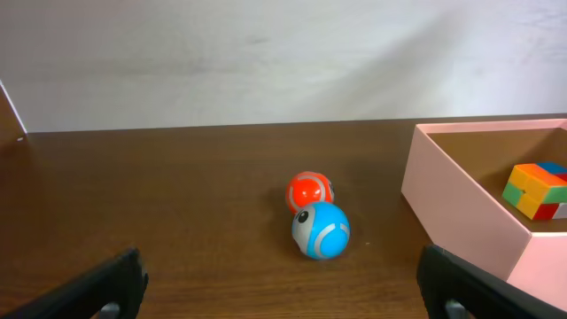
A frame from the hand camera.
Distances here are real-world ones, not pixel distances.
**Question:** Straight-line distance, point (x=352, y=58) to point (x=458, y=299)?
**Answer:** They're about 552 mm apart.

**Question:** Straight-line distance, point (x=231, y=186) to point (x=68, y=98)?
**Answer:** They're about 437 mm apart.

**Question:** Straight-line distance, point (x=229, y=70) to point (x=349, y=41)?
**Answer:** They're about 241 mm apart.

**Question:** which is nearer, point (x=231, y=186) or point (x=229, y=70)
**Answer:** Should be point (x=231, y=186).

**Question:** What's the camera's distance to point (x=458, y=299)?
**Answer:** I'd say 75 mm.

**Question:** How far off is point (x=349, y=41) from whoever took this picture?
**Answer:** 549 mm from the camera.

